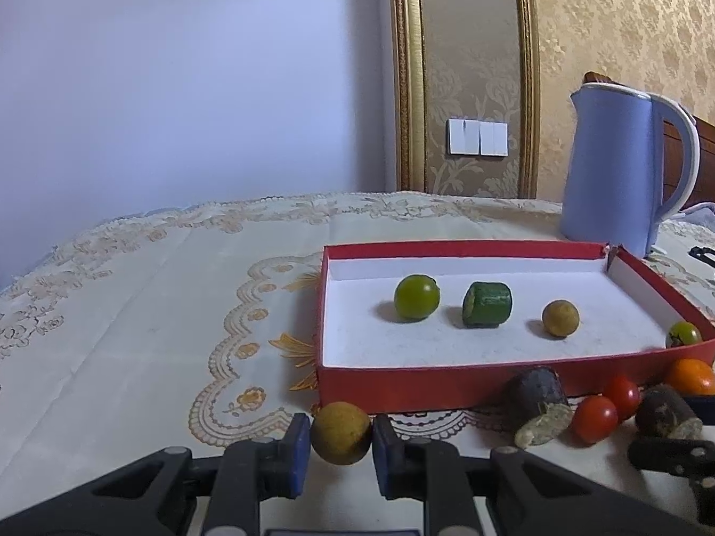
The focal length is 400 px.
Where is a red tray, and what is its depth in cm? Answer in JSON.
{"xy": [461, 383], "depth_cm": 20.4}
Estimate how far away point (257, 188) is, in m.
0.940
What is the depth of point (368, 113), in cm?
89.6
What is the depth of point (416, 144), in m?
0.859
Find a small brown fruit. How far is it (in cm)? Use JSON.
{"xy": [340, 432], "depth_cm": 13.7}
